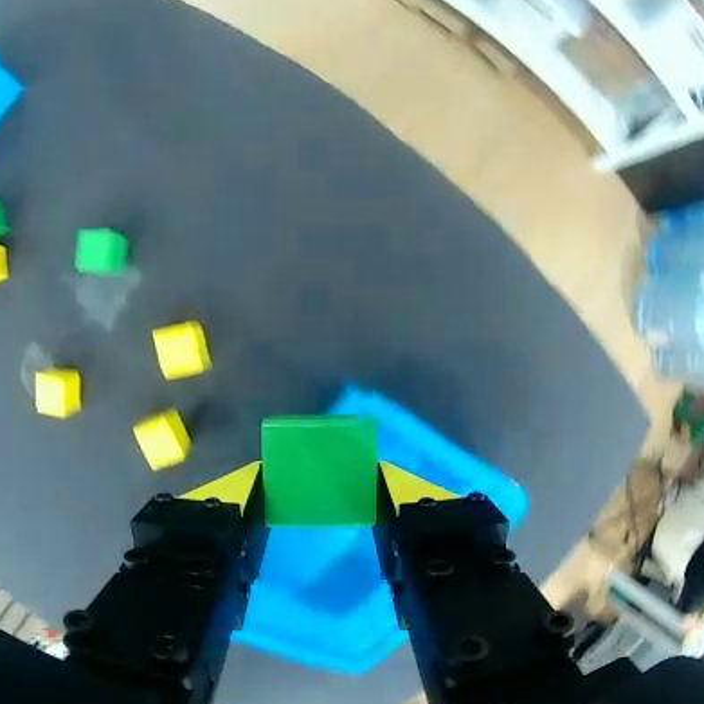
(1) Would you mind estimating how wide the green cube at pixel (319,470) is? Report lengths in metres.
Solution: Approx. 0.033 m
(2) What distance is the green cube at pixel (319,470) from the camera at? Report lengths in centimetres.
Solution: Approx. 10.3 cm
